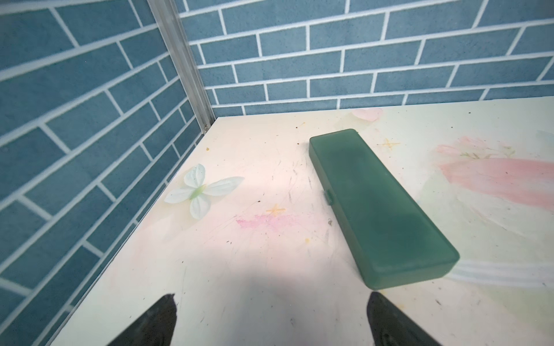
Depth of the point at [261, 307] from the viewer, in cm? Around 16.8 centimetres.
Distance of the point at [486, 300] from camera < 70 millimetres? no
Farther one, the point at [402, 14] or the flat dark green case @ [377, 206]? The point at [402, 14] is further away.
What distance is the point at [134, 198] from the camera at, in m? Its depth is about 0.325 metres.
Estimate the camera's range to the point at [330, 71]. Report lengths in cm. Roughly 36.1 centimetres from the viewpoint.
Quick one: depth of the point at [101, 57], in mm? 271 millimetres, roughly.
